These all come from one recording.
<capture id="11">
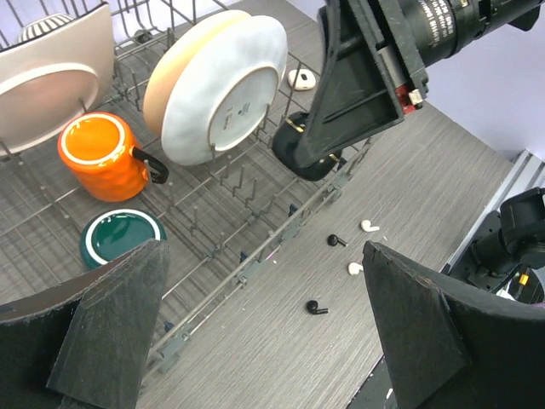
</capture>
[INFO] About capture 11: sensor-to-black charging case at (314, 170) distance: 25.7 cm
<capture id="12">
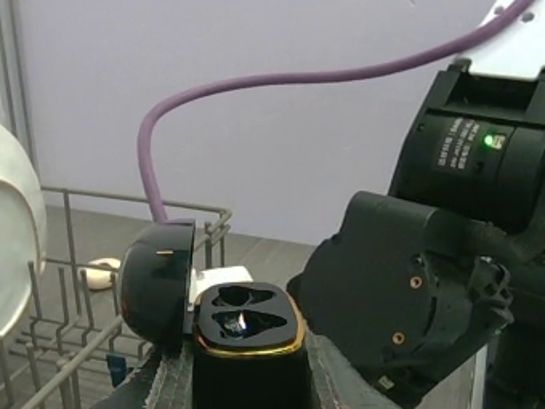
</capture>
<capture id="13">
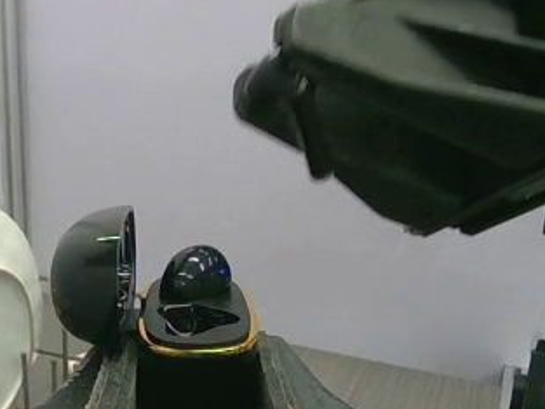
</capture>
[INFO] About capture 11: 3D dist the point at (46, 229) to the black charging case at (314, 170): 39.3 cm
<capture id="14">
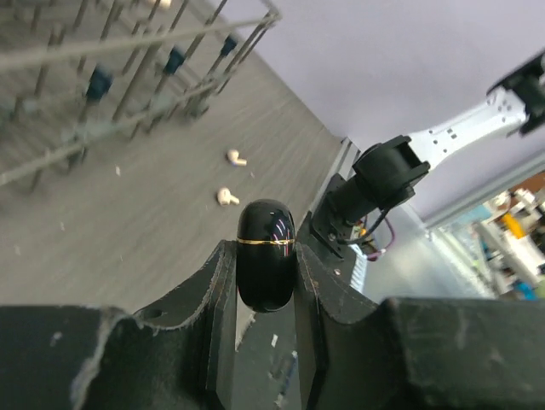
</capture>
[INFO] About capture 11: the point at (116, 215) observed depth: 34.7 cm
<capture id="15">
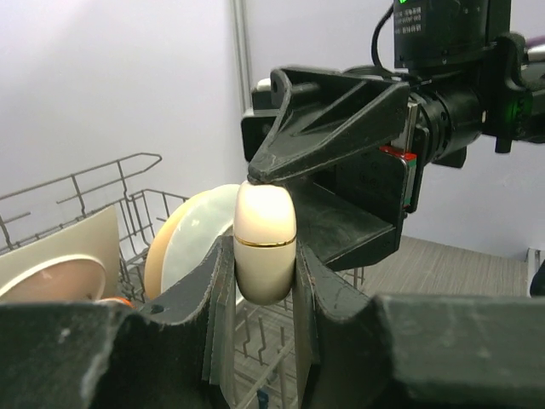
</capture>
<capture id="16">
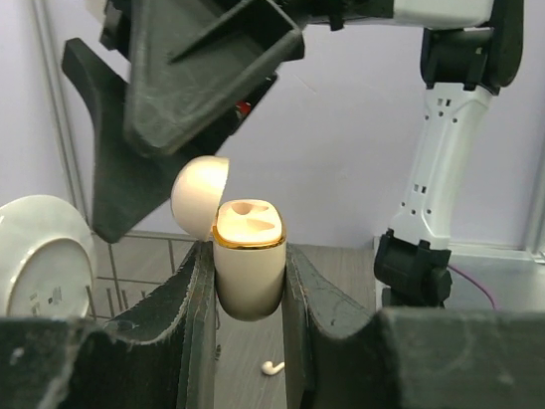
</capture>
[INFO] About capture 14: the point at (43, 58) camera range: 12.5 cm
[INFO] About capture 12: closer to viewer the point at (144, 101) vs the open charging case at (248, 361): The open charging case at (248, 361)
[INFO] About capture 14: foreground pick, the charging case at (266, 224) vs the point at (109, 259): The charging case at (266, 224)
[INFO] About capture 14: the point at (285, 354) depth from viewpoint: 32.4 cm
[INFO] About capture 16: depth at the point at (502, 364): 3.3 cm
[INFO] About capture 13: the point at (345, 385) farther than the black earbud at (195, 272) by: 62.5 cm
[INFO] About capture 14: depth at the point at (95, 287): 24.5 cm
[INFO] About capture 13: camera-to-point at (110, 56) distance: 93.6 cm
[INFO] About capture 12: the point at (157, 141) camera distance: 92.2 cm
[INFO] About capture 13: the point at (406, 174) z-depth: 18.9 cm
